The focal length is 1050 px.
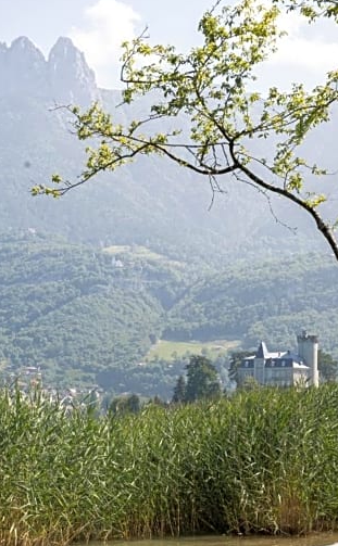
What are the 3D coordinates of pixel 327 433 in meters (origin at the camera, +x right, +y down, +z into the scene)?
(3.95, 4.00, 25.91)

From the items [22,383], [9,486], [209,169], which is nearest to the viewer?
[209,169]

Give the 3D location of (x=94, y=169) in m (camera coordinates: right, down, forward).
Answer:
(-0.57, -0.78, 8.04)

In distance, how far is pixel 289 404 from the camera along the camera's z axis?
86.2 feet

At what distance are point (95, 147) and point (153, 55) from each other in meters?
0.85

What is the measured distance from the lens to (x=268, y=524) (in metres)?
24.8

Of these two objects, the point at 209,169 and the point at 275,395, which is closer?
the point at 209,169

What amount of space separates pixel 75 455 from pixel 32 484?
1882 millimetres

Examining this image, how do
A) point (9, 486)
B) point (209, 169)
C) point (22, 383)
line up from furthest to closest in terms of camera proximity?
point (22, 383) → point (9, 486) → point (209, 169)

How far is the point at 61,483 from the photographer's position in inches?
864

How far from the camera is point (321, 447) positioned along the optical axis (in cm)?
2545

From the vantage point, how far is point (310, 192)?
320 inches

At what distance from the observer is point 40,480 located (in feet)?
69.6

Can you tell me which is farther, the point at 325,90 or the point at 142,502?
the point at 142,502

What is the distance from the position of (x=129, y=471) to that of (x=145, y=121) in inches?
680

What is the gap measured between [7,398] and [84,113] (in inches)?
564

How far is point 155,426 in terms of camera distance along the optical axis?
86.7ft

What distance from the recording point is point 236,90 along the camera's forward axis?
787 cm

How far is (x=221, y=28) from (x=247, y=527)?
18.7 m

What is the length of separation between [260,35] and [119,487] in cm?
1749

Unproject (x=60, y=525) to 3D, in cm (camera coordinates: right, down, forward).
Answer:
(-231, 537, 2191)

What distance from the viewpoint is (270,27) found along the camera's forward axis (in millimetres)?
7996
